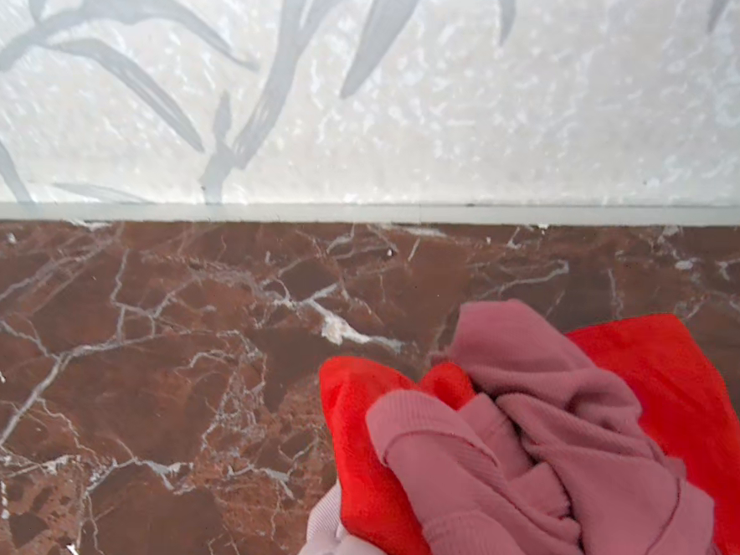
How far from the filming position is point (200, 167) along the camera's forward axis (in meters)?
0.515

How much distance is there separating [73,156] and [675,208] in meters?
0.521

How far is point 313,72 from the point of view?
44.2 cm

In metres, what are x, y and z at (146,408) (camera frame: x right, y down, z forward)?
(-0.174, 0.095, 0.410)

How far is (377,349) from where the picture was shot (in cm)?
43.4

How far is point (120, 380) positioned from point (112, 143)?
0.206 m

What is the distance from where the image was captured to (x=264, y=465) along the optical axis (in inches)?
15.14

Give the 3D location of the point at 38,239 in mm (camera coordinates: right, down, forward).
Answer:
(-315, -33, 505)

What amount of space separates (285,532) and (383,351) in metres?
0.145

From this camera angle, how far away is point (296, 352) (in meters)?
0.433

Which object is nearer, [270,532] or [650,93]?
[270,532]

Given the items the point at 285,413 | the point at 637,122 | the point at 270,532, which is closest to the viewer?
the point at 270,532

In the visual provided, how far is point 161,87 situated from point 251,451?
28.0cm

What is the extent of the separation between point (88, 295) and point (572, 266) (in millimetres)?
403

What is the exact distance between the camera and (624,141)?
481 mm

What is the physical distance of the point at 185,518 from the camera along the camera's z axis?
36.3cm

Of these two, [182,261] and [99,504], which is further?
[182,261]

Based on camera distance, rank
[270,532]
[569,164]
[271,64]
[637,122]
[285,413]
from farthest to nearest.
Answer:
[569,164] → [637,122] → [271,64] → [285,413] → [270,532]

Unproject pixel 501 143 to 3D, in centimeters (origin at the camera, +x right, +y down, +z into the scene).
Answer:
(10.0, -9.6, 48.6)

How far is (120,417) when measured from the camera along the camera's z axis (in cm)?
40.5

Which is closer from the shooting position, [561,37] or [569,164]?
[561,37]

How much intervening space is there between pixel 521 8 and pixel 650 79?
109 mm

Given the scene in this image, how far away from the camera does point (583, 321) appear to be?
1.457 ft
